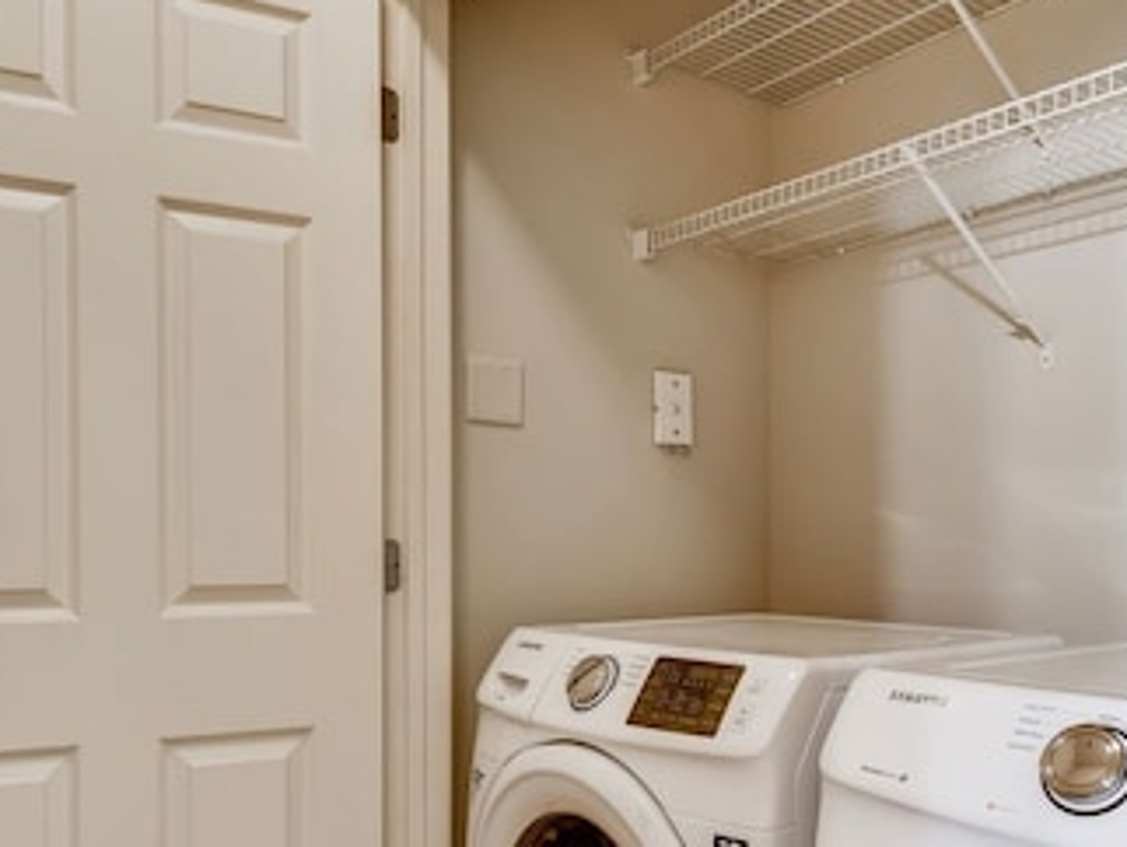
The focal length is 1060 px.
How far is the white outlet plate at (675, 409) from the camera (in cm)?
207.2
